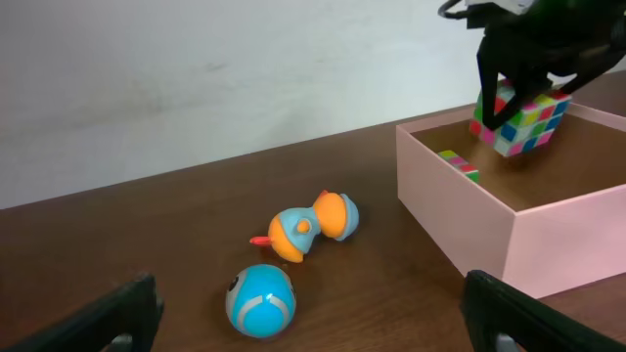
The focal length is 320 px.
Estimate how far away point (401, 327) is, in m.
0.265
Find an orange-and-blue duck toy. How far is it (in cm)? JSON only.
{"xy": [329, 219], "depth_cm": 34.6}
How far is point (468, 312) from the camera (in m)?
0.093
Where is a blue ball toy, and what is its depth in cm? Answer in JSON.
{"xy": [259, 294], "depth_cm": 25.0}
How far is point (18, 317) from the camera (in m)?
0.346
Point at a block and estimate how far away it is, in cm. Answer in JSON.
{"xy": [524, 133], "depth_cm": 31.0}
